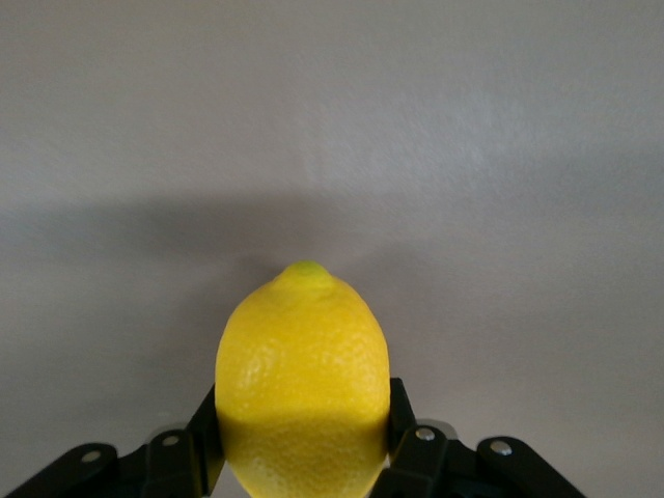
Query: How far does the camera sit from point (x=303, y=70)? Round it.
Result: I'd estimate 18 cm.
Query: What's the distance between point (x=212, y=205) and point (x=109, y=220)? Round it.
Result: I'd say 5 cm.
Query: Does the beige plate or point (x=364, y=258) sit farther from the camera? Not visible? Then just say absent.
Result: absent
